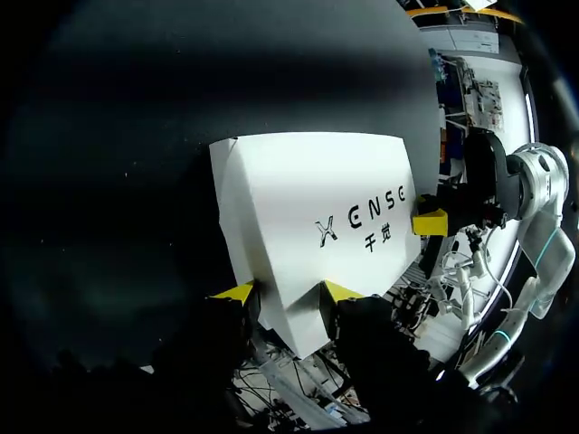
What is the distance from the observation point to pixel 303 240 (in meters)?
0.105

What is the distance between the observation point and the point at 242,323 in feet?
0.231

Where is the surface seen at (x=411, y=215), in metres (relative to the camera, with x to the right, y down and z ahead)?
(0.130, 0.003, 0.177)

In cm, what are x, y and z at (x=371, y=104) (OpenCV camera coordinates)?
(10.3, -13.8, 20.1)

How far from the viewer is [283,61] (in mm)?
124

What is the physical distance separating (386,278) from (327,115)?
0.164 meters

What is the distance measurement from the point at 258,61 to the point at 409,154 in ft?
1.011

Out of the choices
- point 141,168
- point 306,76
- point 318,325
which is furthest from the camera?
point 306,76

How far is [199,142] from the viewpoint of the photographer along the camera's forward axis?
0.110m

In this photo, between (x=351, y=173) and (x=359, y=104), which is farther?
(x=359, y=104)

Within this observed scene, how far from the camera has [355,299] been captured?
81mm

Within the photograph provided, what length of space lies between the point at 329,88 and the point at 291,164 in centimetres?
12.0

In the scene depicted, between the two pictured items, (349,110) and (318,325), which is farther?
(349,110)

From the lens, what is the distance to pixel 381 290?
0.495ft

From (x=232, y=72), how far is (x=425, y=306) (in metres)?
2.463

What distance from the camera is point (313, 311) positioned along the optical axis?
110 millimetres

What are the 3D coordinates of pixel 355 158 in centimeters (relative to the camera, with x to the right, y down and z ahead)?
(4.5, -3.8, 12.6)

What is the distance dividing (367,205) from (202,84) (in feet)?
0.481

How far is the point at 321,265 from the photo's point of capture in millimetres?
112

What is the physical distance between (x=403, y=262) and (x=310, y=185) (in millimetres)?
141

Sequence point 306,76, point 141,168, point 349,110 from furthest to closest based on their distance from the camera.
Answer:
point 349,110 > point 306,76 > point 141,168

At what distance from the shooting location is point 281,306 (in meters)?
0.099

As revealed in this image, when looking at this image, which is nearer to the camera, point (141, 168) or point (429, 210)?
point (141, 168)
